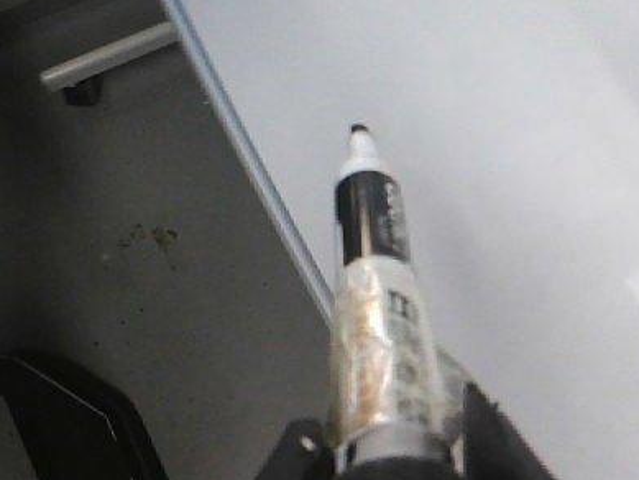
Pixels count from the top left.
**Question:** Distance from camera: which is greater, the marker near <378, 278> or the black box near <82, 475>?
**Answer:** The black box is further.

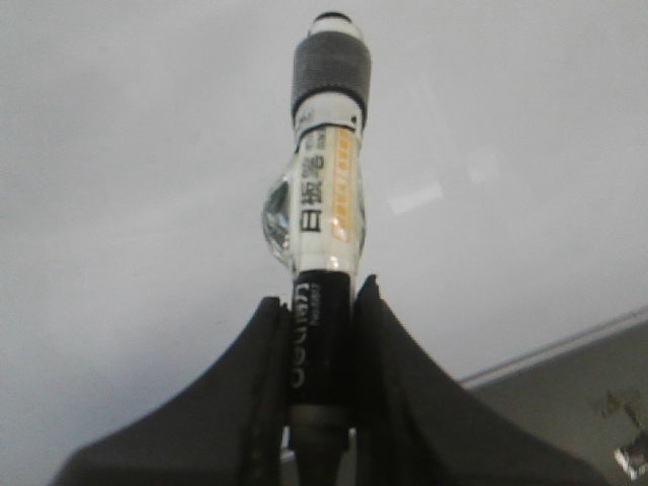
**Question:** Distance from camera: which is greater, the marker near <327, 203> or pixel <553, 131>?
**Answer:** Pixel <553, 131> is further.

